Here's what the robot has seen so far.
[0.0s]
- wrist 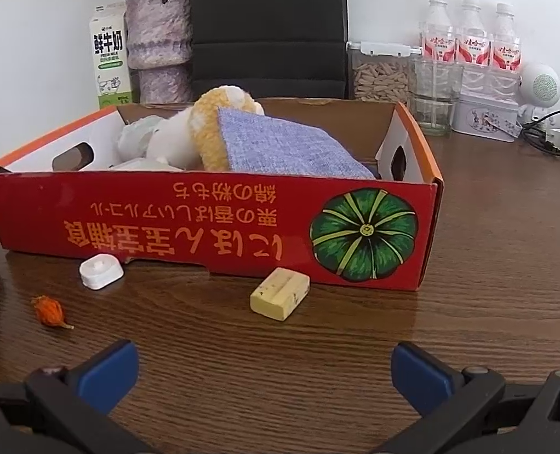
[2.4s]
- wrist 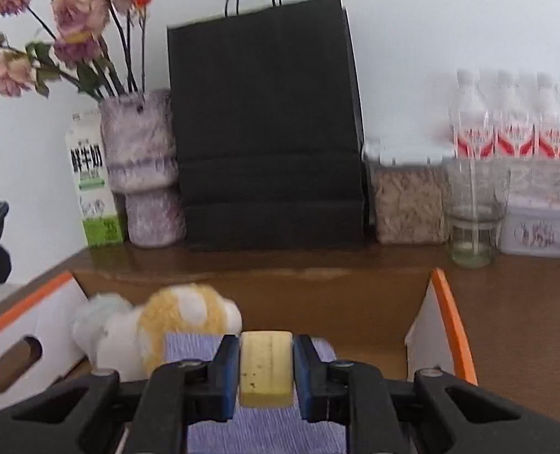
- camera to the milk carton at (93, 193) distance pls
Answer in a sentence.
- Its depth is about 63.4 centimetres.
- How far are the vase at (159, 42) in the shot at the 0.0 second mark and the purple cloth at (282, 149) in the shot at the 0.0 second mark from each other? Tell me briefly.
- approx 47.6 centimetres
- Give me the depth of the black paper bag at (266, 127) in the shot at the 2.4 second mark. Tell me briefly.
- Approximately 51.0 centimetres.
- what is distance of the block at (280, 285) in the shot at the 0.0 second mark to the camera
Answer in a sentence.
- It's roughly 22.6 centimetres from the lens.
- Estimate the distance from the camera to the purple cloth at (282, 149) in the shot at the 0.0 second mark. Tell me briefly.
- 29.3 centimetres.
